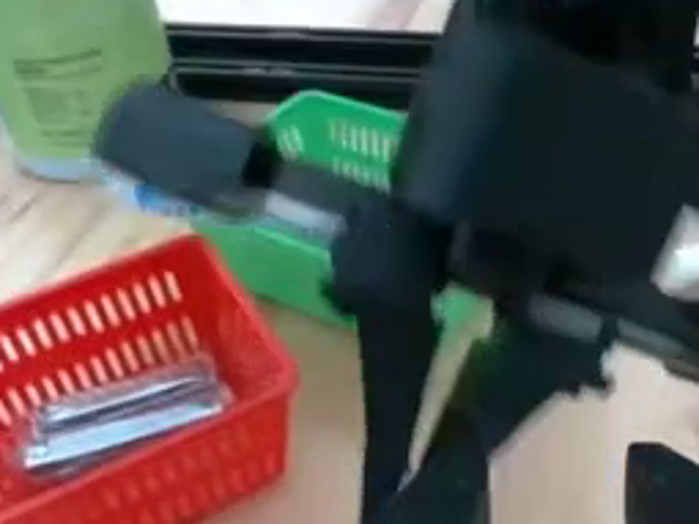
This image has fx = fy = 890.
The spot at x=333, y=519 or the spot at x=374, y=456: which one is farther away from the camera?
Looks like the spot at x=333, y=519.
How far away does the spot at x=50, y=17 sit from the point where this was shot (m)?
It's roughly 0.500 meters from the lens.
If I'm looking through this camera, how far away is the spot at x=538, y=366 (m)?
0.197 meters or so.
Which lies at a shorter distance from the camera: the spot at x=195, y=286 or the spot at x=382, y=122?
Should be the spot at x=195, y=286.
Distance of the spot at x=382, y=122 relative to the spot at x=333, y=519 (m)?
About 0.219 meters apart.
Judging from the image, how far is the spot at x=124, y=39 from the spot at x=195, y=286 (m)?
About 0.188 meters apart.
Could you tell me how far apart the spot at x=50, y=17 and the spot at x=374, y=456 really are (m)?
The distance is about 0.373 meters.
